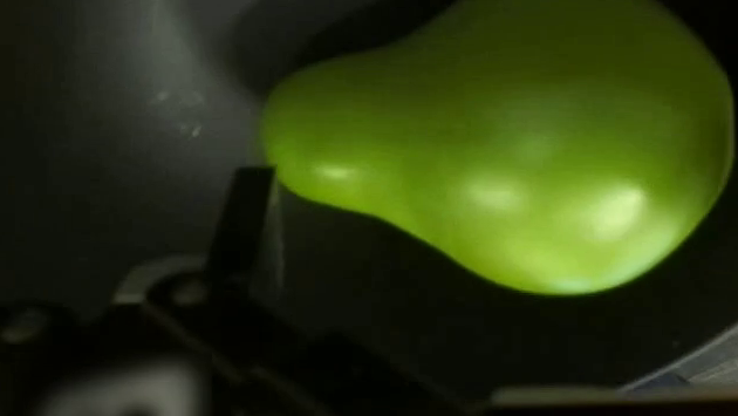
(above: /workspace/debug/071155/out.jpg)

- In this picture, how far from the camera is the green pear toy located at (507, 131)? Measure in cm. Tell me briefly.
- Around 15.3 centimeters.
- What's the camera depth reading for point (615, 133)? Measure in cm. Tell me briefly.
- Around 14.9 centimeters.
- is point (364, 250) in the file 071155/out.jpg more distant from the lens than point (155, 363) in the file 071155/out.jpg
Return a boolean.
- true
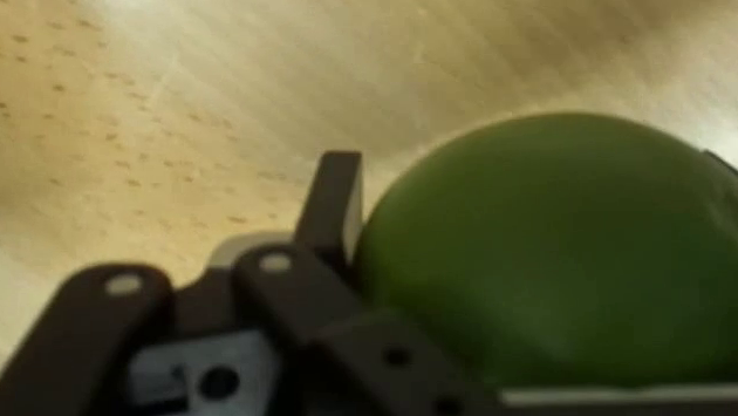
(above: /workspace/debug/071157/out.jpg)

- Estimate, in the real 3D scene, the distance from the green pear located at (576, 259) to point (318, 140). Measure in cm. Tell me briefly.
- 8.8 centimeters or so.
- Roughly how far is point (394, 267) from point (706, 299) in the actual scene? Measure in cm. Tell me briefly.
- roughly 4.2 centimeters
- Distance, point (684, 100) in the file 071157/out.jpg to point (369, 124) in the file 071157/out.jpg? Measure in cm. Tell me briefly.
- Estimated: 6.4 centimeters.
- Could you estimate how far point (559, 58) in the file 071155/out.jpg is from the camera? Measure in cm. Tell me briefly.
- About 15.3 centimeters.
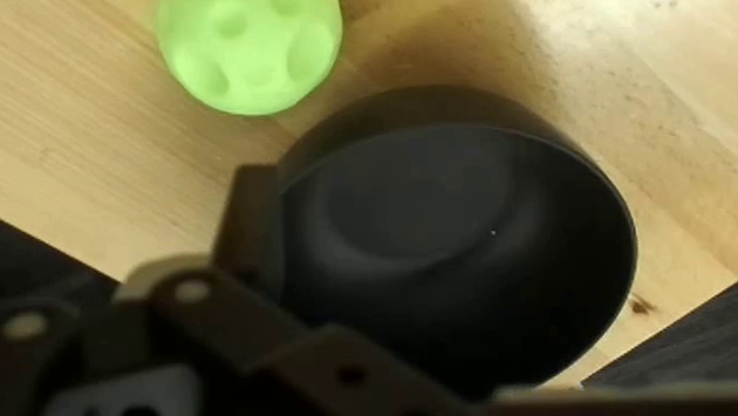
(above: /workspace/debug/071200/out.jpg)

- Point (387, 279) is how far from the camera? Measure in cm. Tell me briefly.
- Roughly 42.2 centimeters from the viewpoint.
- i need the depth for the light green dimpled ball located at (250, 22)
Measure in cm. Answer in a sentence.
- The depth is 27.6 centimeters.
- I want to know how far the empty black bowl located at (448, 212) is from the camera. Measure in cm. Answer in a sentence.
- It's roughly 40.3 centimeters from the lens.
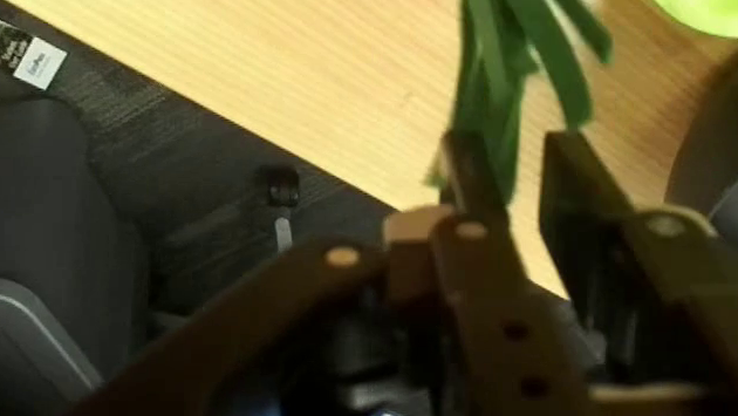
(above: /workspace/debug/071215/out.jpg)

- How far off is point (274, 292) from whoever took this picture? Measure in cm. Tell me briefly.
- Estimated at 11.2 centimeters.
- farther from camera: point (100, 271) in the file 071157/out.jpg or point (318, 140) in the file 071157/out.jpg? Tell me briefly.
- Point (318, 140) in the file 071157/out.jpg.
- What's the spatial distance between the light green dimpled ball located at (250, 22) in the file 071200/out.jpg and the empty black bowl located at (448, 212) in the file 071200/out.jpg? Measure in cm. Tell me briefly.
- Estimated: 16.0 centimeters.
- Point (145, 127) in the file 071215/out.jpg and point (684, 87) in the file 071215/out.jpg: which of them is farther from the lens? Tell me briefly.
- Farther: point (145, 127) in the file 071215/out.jpg
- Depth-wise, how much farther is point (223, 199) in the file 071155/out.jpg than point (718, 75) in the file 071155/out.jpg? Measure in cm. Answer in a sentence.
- It's 5.1 centimeters deeper.
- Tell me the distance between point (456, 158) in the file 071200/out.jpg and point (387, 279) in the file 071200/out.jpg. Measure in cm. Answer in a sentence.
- I'd say 7.5 centimeters.
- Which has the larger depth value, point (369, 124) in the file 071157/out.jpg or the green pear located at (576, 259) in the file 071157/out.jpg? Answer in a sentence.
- The farther one is point (369, 124) in the file 071157/out.jpg.
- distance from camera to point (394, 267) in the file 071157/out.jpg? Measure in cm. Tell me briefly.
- Roughly 12.4 centimeters from the viewpoint.
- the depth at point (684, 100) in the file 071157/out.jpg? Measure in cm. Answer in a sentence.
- It's roughly 16.0 centimeters from the lens.
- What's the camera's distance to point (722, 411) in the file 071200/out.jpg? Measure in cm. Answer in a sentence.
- I'd estimate 9.3 centimeters.
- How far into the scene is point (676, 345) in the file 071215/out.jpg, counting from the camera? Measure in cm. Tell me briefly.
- About 10.4 centimeters from the camera.
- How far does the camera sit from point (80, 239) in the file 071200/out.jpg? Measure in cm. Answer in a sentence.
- The camera is 40.1 centimeters from point (80, 239) in the file 071200/out.jpg.
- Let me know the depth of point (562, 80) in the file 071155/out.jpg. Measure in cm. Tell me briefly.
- Depth: 15.1 centimeters.
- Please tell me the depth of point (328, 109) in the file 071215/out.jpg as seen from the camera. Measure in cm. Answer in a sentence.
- It's roughly 29.8 centimeters from the lens.
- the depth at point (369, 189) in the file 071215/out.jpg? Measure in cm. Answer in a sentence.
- That's 32.4 centimeters.
